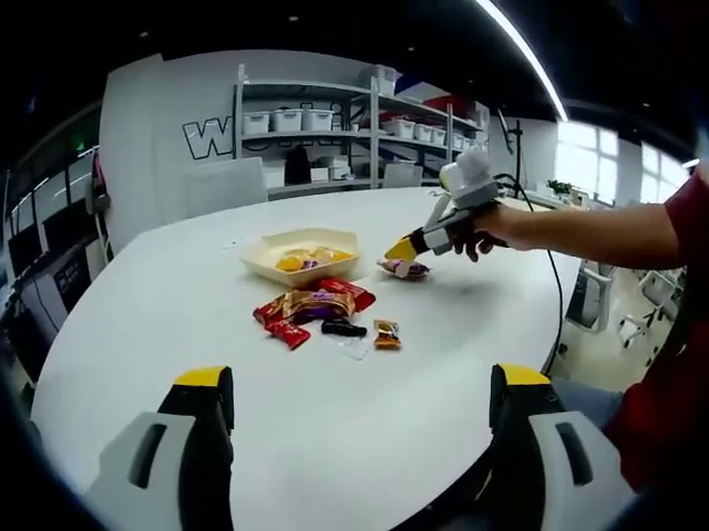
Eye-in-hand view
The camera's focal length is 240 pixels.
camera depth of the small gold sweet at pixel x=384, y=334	24.0 cm
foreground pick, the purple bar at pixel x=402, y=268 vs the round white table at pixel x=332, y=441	the round white table
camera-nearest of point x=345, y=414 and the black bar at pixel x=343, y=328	point x=345, y=414
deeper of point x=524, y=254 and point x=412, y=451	point x=524, y=254
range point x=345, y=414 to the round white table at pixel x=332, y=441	2.8 cm
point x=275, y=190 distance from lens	212.7 cm
